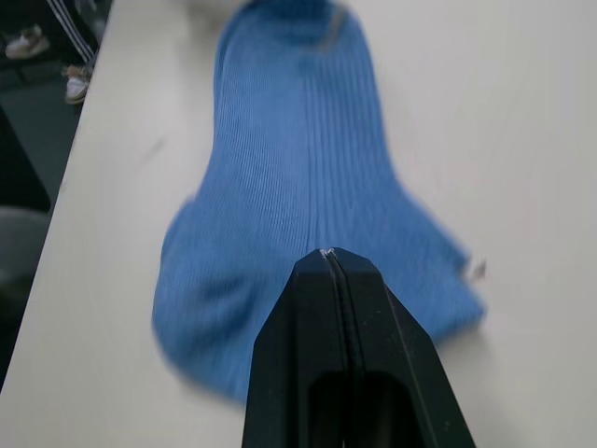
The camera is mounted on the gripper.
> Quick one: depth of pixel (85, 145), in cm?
17.8 cm
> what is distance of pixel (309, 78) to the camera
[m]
0.180 m
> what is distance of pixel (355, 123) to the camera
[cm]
16.3 cm
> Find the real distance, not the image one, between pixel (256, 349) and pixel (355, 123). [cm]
12.4 cm
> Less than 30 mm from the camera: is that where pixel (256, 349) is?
no
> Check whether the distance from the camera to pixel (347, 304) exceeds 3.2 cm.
yes
